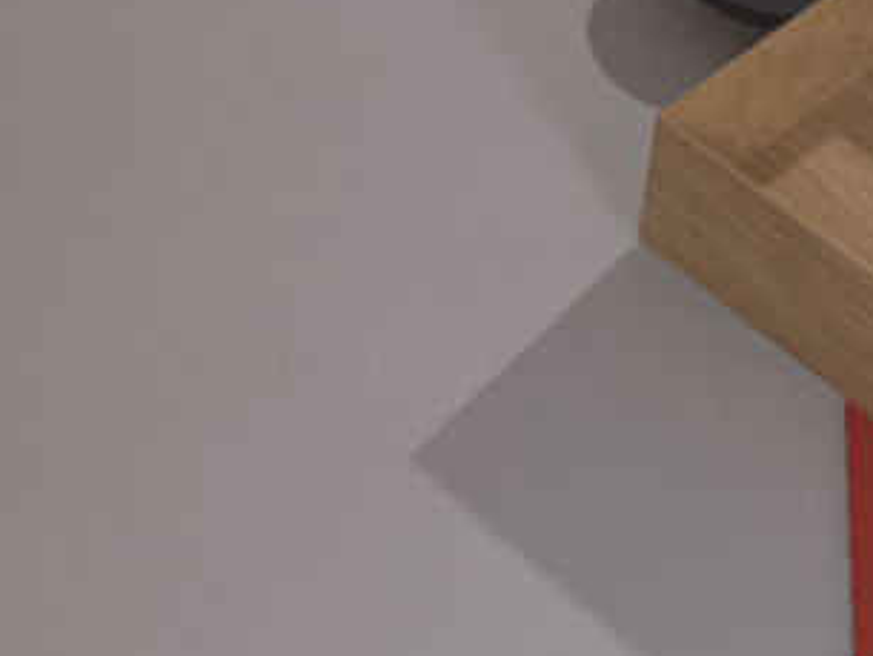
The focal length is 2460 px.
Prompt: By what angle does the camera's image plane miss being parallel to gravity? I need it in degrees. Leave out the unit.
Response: 50

